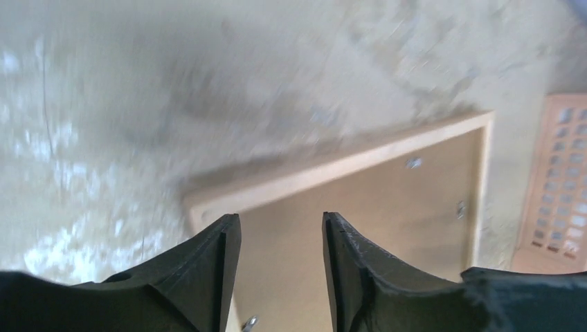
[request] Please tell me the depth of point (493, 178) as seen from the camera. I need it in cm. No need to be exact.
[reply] roughly 41 centimeters
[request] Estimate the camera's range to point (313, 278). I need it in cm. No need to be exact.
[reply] roughly 26 centimeters
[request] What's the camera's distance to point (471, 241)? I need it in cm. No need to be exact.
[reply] roughly 39 centimeters
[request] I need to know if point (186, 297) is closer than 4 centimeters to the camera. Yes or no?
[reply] no
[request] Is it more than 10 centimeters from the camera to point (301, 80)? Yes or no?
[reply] yes
